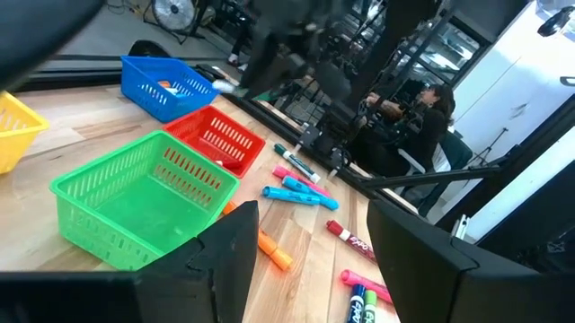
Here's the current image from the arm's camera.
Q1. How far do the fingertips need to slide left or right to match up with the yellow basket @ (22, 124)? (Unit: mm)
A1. 240 millimetres to the left, approximately.

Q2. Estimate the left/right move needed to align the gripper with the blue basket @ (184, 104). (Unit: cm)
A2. Should be 18.0 centimetres to the left.

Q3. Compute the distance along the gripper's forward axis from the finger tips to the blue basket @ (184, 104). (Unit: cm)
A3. About 37.6 centimetres, forward only.

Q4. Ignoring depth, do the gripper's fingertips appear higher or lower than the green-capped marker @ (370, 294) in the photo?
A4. In the photo, the gripper's fingertips appear higher than the green-capped marker @ (370, 294).

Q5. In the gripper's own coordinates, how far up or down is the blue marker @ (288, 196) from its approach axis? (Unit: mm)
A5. Move the gripper 158 millimetres down.

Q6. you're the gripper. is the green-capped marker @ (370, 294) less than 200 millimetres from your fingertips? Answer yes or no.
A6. No.

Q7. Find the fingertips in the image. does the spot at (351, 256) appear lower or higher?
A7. In the image, the spot at (351, 256) appears lower than the fingertips.

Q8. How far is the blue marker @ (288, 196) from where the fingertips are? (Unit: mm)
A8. Roughly 373 millimetres.

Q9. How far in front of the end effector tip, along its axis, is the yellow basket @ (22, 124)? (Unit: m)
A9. 0.147 metres along the approach axis.

